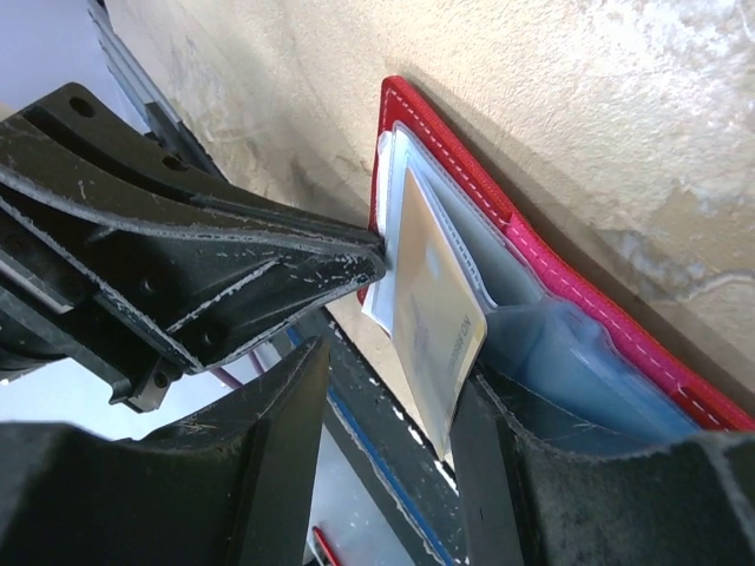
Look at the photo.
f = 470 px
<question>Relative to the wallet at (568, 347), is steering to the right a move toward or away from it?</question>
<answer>Toward.</answer>
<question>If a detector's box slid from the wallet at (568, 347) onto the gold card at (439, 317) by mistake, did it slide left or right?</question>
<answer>Left.</answer>
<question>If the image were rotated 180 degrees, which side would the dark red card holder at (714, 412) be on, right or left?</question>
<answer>Left.</answer>
